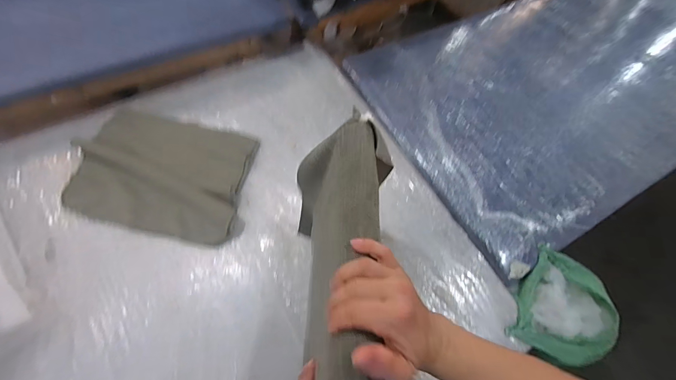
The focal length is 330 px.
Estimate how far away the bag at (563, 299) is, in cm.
79.9
